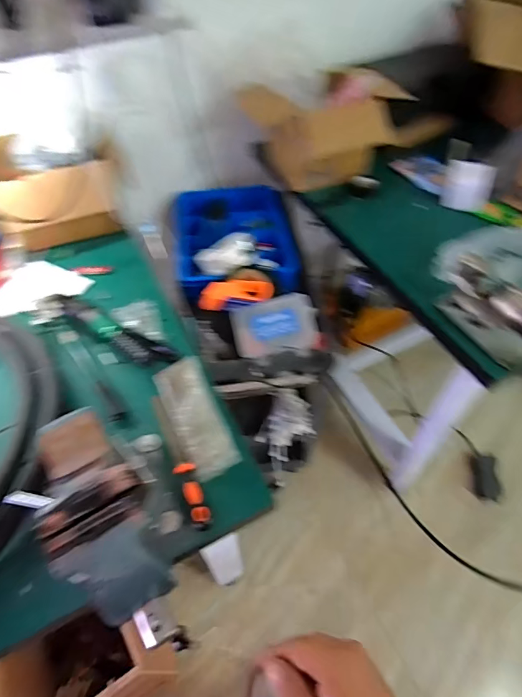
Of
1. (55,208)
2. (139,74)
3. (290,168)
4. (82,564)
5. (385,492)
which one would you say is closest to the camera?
(82,564)

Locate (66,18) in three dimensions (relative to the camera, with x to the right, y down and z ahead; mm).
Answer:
(-315, -536, 682)

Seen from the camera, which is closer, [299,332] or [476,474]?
[299,332]

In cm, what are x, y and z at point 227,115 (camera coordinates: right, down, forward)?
(-9.2, -62.9, 113.6)

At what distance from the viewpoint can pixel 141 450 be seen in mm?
657

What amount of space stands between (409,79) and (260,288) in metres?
0.70

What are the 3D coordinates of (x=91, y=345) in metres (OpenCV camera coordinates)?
(-0.335, -0.007, 0.832)

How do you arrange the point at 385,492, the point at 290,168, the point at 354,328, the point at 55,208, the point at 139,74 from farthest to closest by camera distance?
the point at 354,328 → the point at 385,492 → the point at 290,168 → the point at 139,74 → the point at 55,208

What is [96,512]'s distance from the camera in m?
0.45

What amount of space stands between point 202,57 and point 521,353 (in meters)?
0.97

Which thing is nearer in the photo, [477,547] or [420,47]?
[420,47]

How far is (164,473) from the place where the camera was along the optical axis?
0.65m

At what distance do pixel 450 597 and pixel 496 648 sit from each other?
0.17 meters

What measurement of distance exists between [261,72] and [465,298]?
29.27 inches

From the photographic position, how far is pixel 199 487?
651 mm

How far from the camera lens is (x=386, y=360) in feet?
5.52

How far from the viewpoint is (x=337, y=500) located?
1419 millimetres

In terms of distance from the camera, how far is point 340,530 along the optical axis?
1.39 metres

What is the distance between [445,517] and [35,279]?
147.2 cm

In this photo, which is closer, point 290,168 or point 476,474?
point 290,168

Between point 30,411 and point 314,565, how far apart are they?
956 millimetres

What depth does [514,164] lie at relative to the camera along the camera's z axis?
1111 millimetres

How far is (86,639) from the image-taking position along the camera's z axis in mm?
1167
